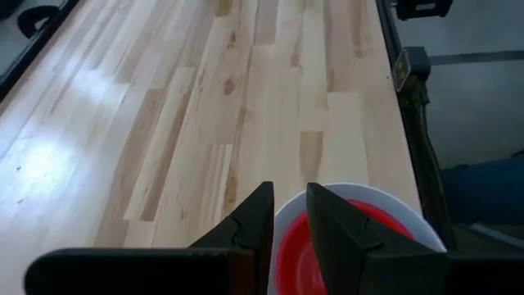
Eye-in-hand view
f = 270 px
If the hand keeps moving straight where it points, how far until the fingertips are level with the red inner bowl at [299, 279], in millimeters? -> approximately 81 mm
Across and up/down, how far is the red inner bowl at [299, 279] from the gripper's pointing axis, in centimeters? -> right by 2.0 cm, down by 12.9 cm
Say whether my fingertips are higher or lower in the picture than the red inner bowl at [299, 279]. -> higher
